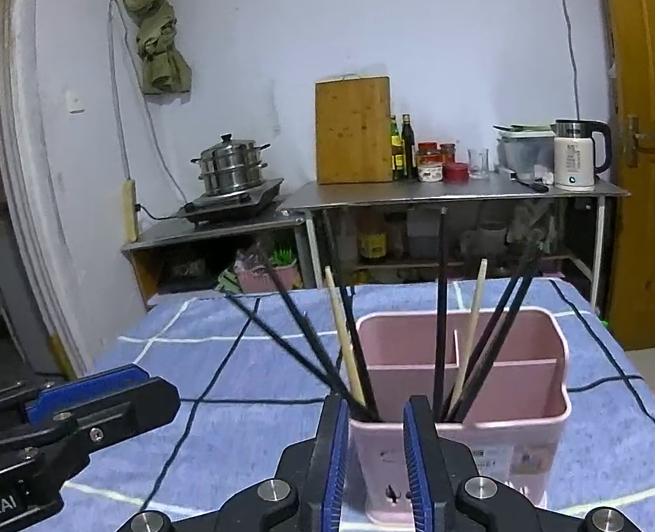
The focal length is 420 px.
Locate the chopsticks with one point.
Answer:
(440, 312)

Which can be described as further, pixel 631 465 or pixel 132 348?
pixel 132 348

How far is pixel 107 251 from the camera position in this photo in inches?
54.66

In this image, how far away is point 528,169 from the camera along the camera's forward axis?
4.579 feet

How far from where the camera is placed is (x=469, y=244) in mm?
1592

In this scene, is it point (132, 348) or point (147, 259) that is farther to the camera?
point (147, 259)

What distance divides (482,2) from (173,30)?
130.3cm

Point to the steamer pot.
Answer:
(230, 166)

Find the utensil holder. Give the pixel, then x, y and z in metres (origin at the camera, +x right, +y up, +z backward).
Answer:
(517, 393), at (0.133, -0.088, -0.261)

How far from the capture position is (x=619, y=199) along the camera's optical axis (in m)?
1.213

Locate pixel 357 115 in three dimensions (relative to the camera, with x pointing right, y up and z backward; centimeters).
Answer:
(11.0, 60.5, -159.8)

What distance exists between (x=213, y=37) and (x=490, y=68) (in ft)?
3.898

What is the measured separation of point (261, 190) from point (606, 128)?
119.6 centimetres

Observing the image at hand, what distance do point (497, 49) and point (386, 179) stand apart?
72.9 cm

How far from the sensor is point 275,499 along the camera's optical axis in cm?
7.3

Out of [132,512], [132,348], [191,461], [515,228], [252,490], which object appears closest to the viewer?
[252,490]

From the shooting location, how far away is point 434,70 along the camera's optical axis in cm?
152.8

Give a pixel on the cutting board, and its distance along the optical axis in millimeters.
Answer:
(353, 130), 1619 millimeters

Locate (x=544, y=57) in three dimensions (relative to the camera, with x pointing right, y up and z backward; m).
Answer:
(0.862, 0.896, -1.405)

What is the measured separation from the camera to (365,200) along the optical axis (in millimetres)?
1338

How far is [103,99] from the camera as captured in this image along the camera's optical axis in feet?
4.410
